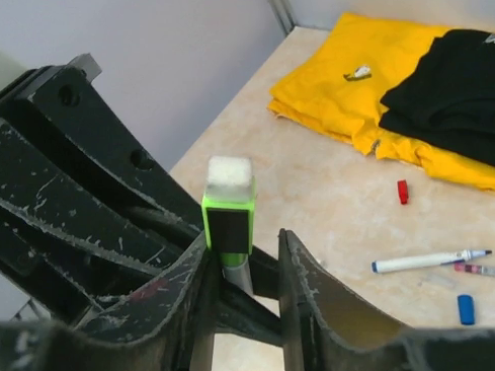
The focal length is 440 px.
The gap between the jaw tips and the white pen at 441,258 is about 44.4 centimeters.
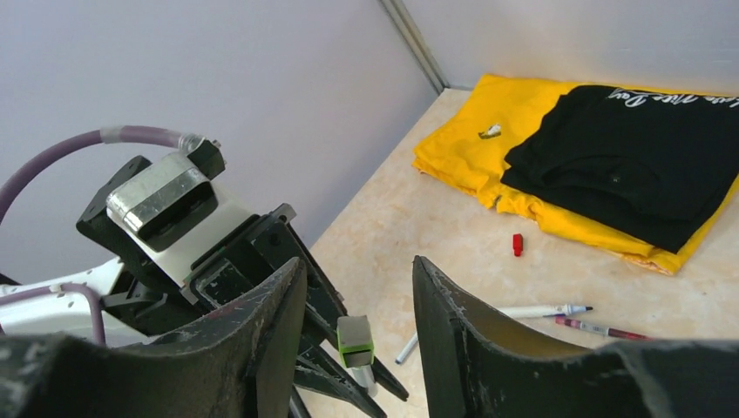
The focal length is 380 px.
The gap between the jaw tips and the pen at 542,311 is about 42.2 centimeters.
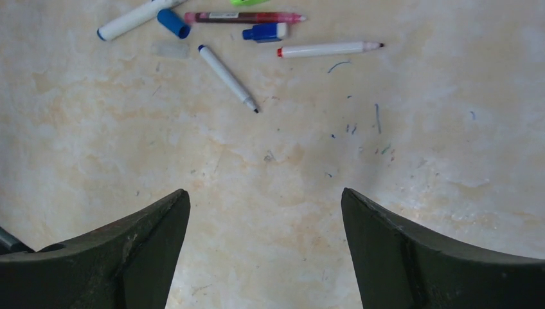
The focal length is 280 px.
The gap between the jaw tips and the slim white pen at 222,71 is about 15.8 centimeters.
